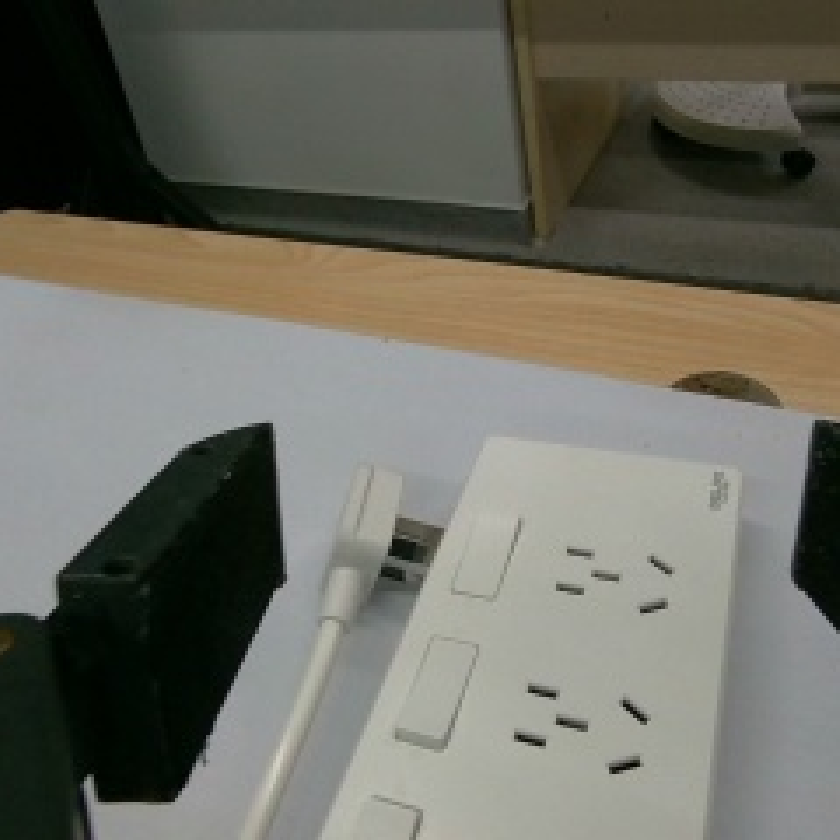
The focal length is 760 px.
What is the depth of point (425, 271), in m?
0.43
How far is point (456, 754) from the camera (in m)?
0.18
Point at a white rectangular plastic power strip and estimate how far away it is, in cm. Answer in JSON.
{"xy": [540, 736], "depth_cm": 18.6}
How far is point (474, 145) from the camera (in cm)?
149.4
